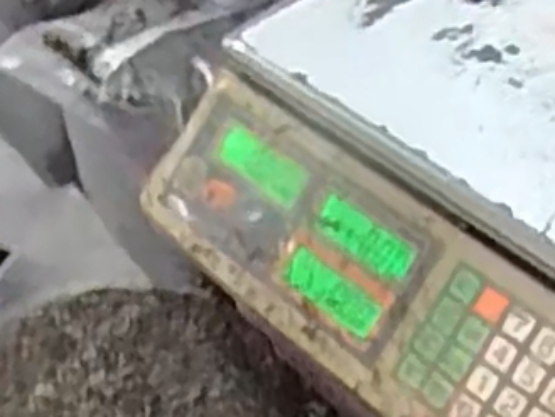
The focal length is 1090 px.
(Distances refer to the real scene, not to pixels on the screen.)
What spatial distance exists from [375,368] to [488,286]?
74mm

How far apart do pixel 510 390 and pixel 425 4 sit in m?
0.25

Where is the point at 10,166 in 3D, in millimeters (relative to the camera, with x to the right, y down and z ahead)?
(-222, -35, 977)

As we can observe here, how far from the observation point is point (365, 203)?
0.59 m

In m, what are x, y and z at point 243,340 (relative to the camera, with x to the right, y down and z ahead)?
(-0.021, 0.087, 0.732)

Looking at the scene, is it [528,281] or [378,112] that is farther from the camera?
[378,112]

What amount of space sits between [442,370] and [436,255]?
0.194 ft

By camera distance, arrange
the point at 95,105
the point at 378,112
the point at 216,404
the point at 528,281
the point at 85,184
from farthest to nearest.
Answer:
the point at 85,184 > the point at 95,105 > the point at 216,404 > the point at 378,112 > the point at 528,281

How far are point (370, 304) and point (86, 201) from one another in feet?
1.21

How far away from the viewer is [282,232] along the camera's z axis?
0.62m

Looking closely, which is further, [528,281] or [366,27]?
[366,27]

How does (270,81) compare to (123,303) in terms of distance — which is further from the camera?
(123,303)

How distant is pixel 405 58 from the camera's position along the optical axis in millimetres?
622

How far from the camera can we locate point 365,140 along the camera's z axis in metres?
0.59

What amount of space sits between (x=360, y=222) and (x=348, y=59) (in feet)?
0.32

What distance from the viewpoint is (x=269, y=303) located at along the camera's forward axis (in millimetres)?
609

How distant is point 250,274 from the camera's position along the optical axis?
618 mm

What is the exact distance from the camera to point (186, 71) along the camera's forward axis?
0.79m

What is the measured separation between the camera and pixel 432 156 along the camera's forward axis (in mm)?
557

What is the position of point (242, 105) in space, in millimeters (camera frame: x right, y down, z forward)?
(-20, -59, 646)

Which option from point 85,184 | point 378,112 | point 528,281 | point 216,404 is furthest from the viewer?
point 85,184

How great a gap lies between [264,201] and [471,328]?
6.03 inches

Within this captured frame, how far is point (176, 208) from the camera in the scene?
66.3 cm
